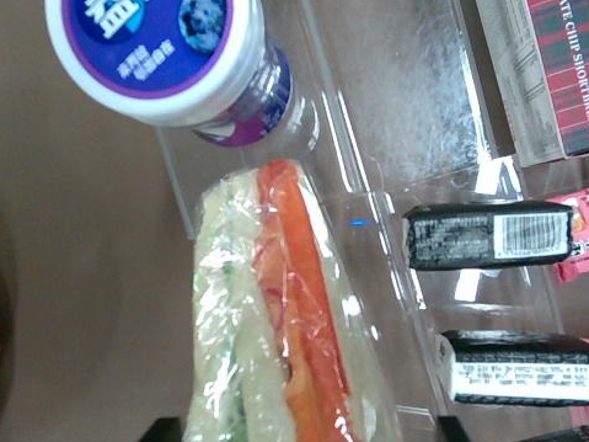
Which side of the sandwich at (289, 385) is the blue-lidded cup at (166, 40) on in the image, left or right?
left

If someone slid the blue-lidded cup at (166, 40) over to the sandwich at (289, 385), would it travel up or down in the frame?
down

